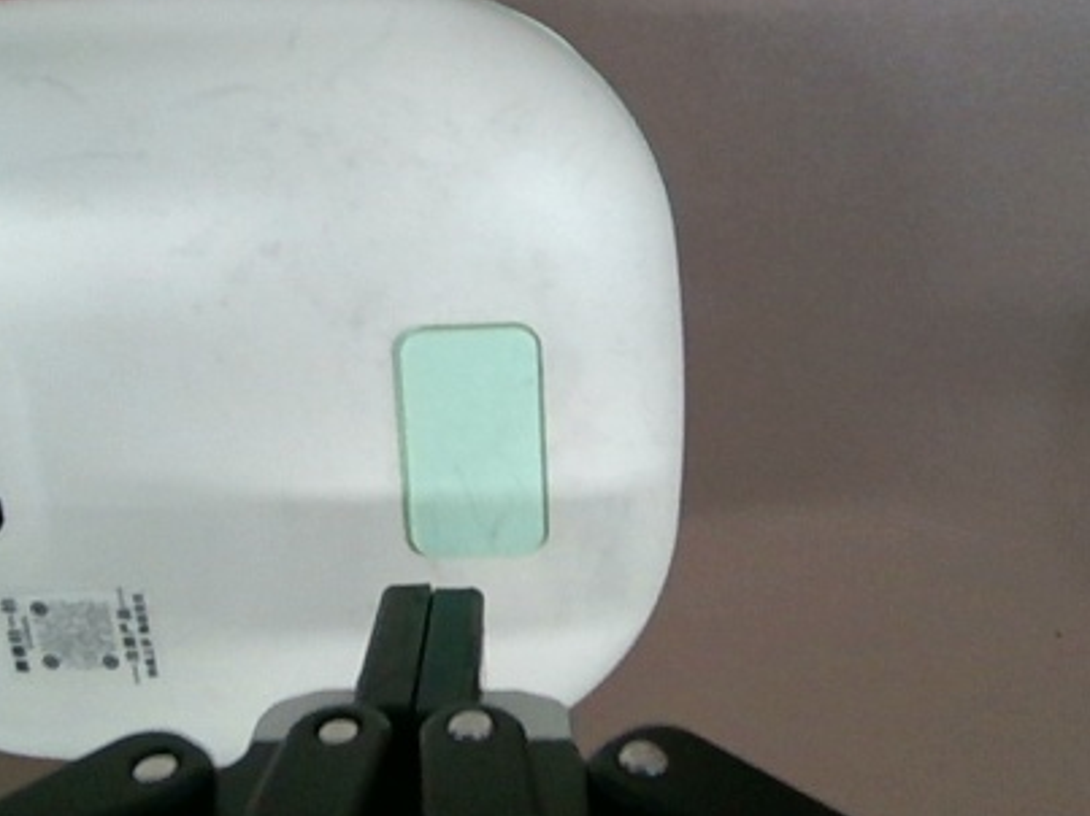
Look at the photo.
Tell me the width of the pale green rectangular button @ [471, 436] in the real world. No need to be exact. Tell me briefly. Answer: Around 26 mm, I'd say.
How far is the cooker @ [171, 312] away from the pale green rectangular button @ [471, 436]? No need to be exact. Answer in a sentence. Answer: I'd say 57 mm.
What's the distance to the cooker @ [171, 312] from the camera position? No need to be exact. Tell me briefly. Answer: Roughly 183 mm.
